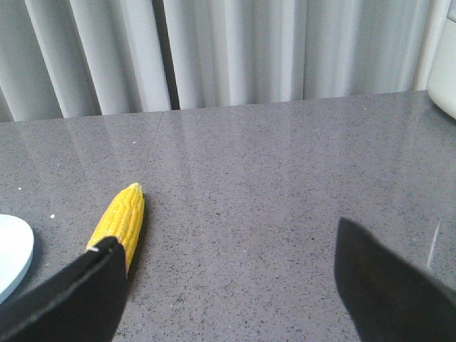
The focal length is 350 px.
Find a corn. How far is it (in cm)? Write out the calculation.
Location: (121, 222)
Opposite edges: (105, 213), (139, 231)
Size in pixels = sqrt((139 - 105)**2 + (231 - 213)**2) = 38 px
Physical size ~ 4.5 cm
Distance from the camera = focal length * physical size / size in pixels = 350 * 4.5 / 38 = 41.4 cm
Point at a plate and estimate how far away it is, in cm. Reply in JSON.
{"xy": [16, 240], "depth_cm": 43.5}
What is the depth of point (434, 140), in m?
0.59
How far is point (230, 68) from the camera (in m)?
0.73
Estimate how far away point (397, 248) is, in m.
0.40
